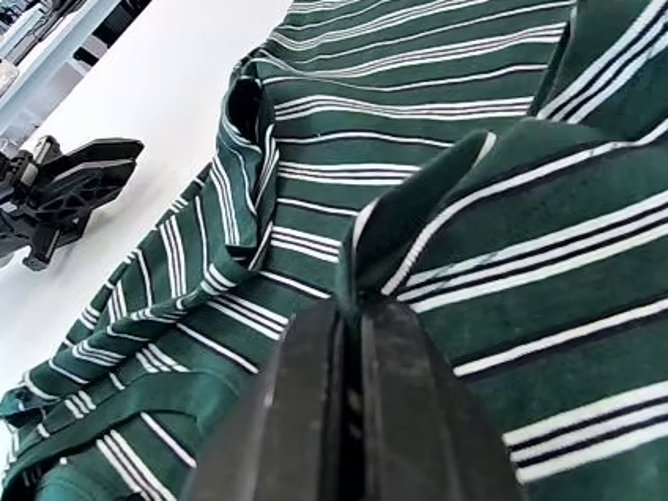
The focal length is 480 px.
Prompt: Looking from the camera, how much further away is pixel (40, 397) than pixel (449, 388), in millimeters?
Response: 197 mm

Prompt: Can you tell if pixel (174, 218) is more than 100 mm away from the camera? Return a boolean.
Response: true

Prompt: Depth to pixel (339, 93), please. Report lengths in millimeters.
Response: 256 mm

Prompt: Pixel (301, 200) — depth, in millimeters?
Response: 226 mm

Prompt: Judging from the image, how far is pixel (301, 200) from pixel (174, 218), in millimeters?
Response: 101 mm

